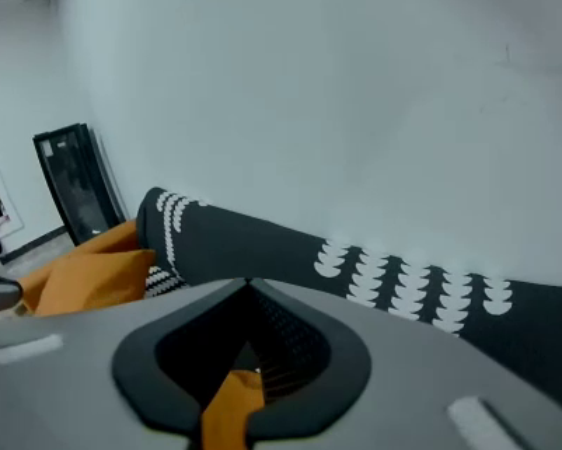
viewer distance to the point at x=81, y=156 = 104 cm.
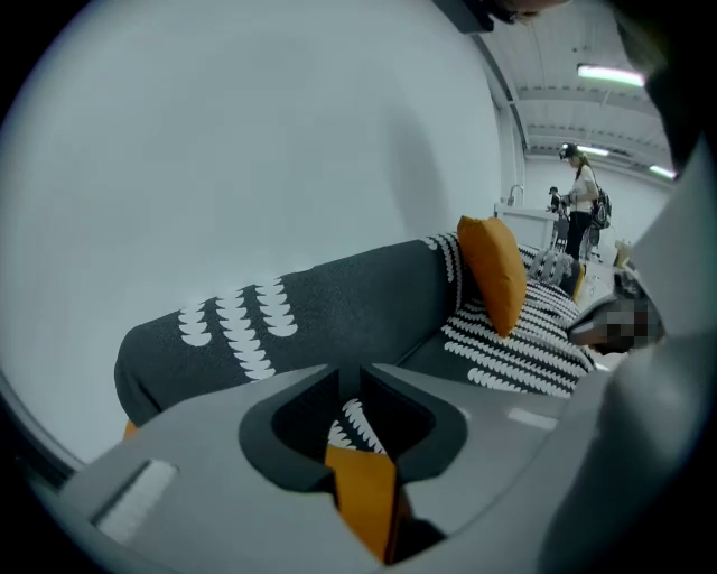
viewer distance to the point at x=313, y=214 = 31 cm.
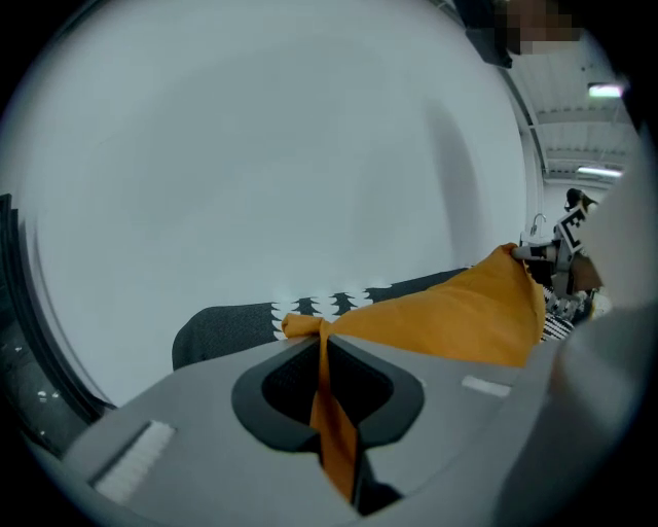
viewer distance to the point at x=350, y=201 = 28 cm.
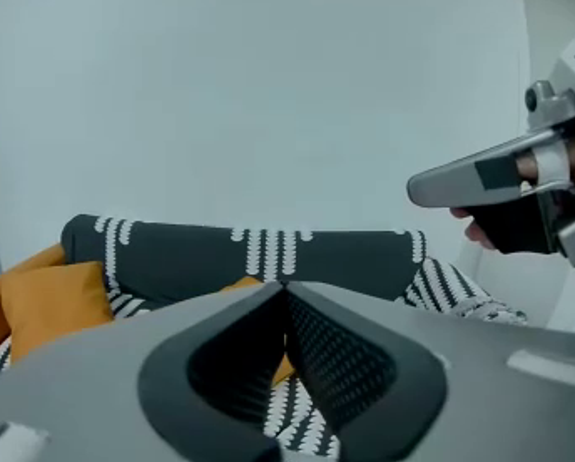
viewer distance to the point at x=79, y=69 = 76 cm.
